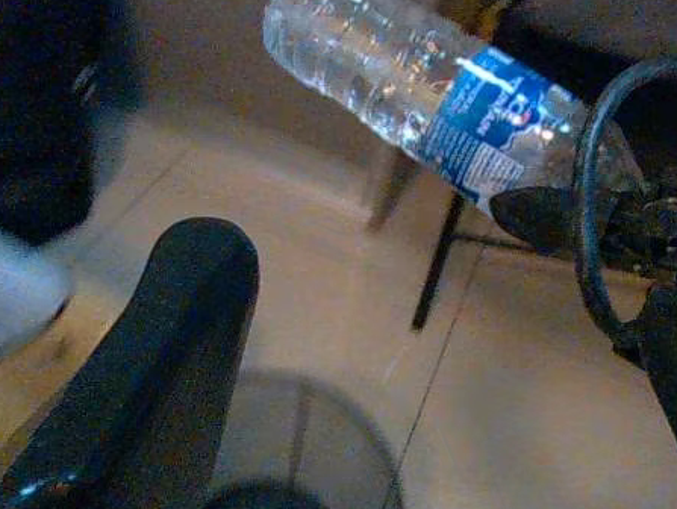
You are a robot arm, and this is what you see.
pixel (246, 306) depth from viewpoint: 10 cm
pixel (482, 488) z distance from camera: 83 cm
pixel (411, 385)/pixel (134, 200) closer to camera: pixel (411, 385)
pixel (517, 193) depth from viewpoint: 24 cm
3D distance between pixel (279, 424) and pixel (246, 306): 61 cm
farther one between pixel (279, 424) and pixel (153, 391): pixel (279, 424)
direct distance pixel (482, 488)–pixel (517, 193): 69 cm
